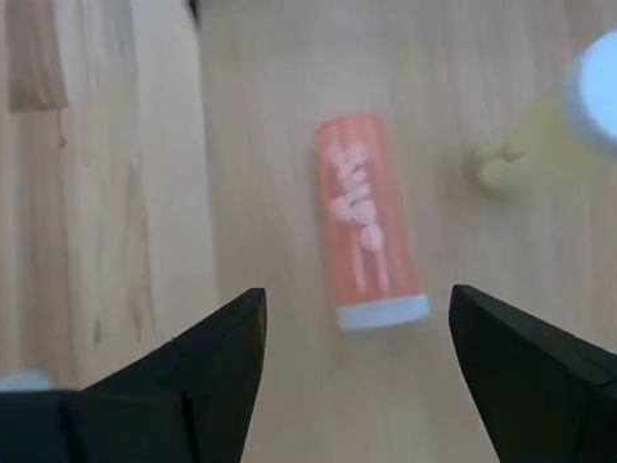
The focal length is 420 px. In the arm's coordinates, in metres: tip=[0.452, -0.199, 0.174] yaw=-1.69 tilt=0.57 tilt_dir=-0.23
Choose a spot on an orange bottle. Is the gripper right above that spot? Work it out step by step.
Orange bottle: pixel (368, 238)
Spot straight below the gripper: (349, 308)
Offset right in the image ≈ 0.007 m
Offset up in the image ≈ 0.023 m
Image right, in the arm's axes = (cos(yaw), sin(yaw)) = (cos(-1.69), sin(-1.69)) = (-0.119, -0.993)
Image up, in the arm's axes = (-sin(yaw), cos(yaw)) = (0.993, -0.119)
Move = offset right × image right + offset up × image up = 0.007 × (-0.119, -0.993) + 0.023 × (0.993, -0.119) = (0.022, -0.010) m
New position = tip + move = (0.452, -0.199) + (0.022, -0.010) = (0.474, -0.209) m
Length of the move = √(0.022² + (-0.010)²) = 0.024 m
Lined up (within 0.02 m)? 0.024 ≥ 0.02, so no
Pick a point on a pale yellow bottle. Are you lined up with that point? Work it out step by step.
Pale yellow bottle: pixel (604, 109)
Spot straight below the gripper: (349, 308)
Offset right in the image ≈ 0.045 m
Offset up in the image ≈ 0.038 m
Image right, in the arm's axes = (cos(yaw), sin(yaw)) = (cos(-1.69), sin(-1.69)) = (-0.119, -0.993)
Image up, in the arm's axes = (-sin(yaw), cos(yaw)) = (0.993, -0.119)
Move = offset right × image right + offset up × image up = 0.045 × (-0.119, -0.993) + 0.038 × (0.993, -0.119) = (0.032, -0.049) m
New position = tip + move = (0.452, -0.199) + (0.032, -0.049) = (0.484, -0.248) m
Length of the move = √(0.032² + (-0.049)²) = 0.059 m
Lined up (within 0.02 m)? 0.059 ≥ 0.02, so no
